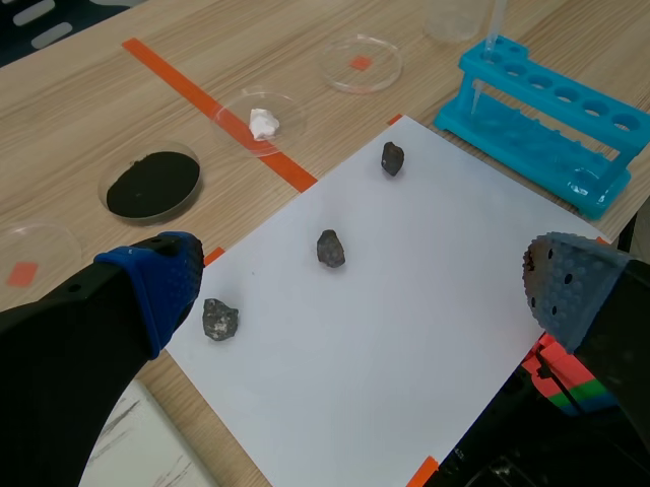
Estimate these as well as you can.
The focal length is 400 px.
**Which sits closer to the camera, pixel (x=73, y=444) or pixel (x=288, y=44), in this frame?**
pixel (x=73, y=444)

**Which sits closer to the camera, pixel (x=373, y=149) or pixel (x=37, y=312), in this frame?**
pixel (x=37, y=312)

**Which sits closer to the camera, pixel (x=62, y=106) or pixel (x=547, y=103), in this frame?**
pixel (x=547, y=103)

